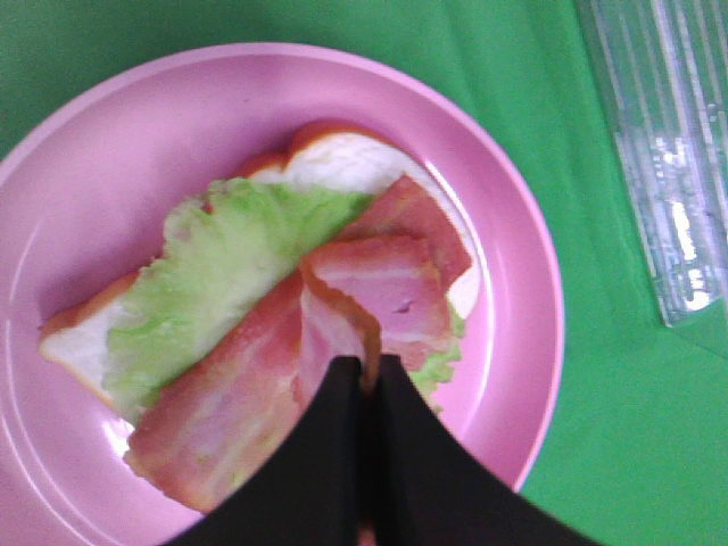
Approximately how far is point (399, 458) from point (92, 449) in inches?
6.01

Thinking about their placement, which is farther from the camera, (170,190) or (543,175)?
(543,175)

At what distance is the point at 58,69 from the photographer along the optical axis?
0.580 ft

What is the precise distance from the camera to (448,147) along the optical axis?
0.205 metres

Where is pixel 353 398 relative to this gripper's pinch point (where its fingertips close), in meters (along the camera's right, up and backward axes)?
(-0.001, 0.006, 0.024)

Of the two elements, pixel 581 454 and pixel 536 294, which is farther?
pixel 581 454

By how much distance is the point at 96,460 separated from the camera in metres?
0.192

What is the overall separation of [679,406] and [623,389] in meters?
0.042

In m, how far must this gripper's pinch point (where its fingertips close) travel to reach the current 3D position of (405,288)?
0.076

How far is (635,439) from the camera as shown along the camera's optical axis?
0.949ft

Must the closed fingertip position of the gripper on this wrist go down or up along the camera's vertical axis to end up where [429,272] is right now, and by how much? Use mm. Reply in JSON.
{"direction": "up", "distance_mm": 23}

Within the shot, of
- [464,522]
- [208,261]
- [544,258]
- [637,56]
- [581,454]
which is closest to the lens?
[464,522]

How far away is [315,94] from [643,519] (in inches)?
10.98

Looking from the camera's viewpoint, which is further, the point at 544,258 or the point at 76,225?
the point at 544,258

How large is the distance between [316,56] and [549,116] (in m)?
0.117

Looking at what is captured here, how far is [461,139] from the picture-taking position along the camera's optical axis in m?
0.199

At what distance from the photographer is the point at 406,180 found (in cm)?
19.0

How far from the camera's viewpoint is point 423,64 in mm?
219

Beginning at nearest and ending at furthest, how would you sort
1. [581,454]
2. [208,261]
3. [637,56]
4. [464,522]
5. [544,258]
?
[464,522] < [208,261] < [544,258] < [637,56] < [581,454]

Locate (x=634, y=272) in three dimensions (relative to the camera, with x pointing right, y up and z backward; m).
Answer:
(0.131, -0.012, -0.272)

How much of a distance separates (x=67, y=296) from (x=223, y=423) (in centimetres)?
6.4

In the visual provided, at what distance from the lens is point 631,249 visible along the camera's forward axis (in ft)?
0.884

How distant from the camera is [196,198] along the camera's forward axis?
17.4 centimetres

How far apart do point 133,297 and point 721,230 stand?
0.217 metres

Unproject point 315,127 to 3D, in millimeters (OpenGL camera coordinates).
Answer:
(-16, 41, -192)

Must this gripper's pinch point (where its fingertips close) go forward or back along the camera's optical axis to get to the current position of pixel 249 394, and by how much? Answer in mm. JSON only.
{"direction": "forward", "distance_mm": 60}

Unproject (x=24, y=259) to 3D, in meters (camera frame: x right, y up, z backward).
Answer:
(-0.099, -0.004, -0.167)
